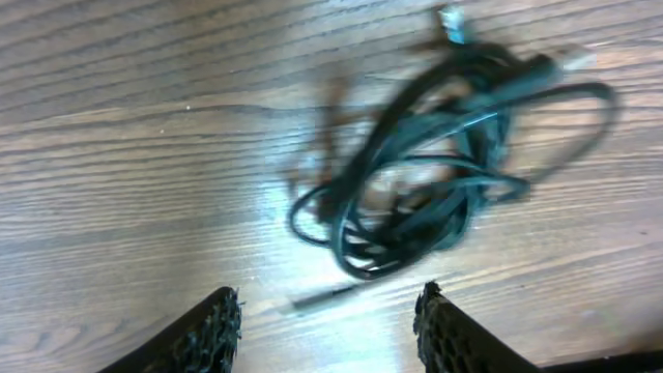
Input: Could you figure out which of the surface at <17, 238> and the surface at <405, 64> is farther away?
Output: The surface at <17, 238>
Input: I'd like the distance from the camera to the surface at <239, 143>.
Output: About 17.5 cm
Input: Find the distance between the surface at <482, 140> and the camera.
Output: About 18.5 cm
